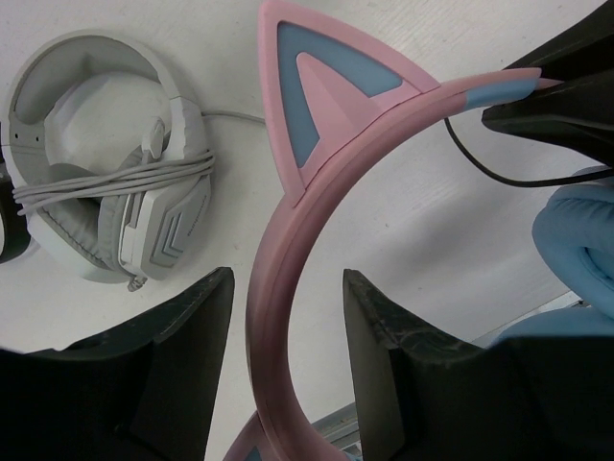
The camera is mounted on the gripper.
Check which of the spot at (19,120) and the spot at (153,155) is farther from the camera. Answer: the spot at (19,120)
How far off is the spot at (285,440) from whoever took this picture in centimetres? Answer: 11.8 centimetres
At what distance from the camera does the spot at (29,285) appear in centimetres? Answer: 44.8 centimetres
Camera-to-spot at (234,117) range in centimetres? Answer: 32.9 centimetres
What's the camera's distance to the spot at (213,358) in centimetres? Answer: 11.8 centimetres
Along the viewing direction, how far away is the spot at (120,292) in centimetres? Answer: 41.9 centimetres
How long would a straight line from the spot at (153,155) to the spot at (234,117) be in centimetres? Answer: 8.9 centimetres
